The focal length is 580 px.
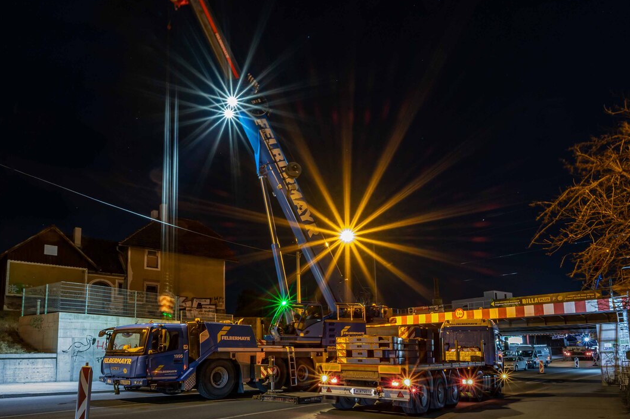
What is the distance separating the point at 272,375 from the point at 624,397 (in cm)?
1024

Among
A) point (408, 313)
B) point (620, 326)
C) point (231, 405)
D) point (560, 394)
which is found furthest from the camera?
point (408, 313)

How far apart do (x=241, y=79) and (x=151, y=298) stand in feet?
39.4

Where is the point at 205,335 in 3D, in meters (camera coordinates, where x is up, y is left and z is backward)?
(-3.69, 3.20, -16.91)

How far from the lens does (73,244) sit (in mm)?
38522

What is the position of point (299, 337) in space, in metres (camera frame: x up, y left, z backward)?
(-4.35, 0.54, -19.71)

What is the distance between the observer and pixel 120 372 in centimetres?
1624

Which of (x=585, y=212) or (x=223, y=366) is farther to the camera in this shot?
(x=223, y=366)

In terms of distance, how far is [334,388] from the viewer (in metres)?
13.2

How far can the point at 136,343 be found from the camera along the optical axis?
54.0ft

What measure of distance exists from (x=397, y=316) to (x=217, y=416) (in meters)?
18.2

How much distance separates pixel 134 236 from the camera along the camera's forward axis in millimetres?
41002

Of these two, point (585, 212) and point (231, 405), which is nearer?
point (585, 212)

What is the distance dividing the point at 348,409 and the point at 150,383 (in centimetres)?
564

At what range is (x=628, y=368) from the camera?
756 inches

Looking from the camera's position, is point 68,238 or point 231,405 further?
point 68,238

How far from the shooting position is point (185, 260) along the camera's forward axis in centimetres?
4270

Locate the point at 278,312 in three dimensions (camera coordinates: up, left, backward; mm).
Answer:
(-3641, 1281, -20511)

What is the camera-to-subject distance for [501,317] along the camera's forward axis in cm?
2695

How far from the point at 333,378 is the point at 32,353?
14497 millimetres

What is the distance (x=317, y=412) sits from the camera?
13459 millimetres

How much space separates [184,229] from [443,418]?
1342 inches

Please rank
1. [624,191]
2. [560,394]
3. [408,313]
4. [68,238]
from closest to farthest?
[624,191], [560,394], [408,313], [68,238]
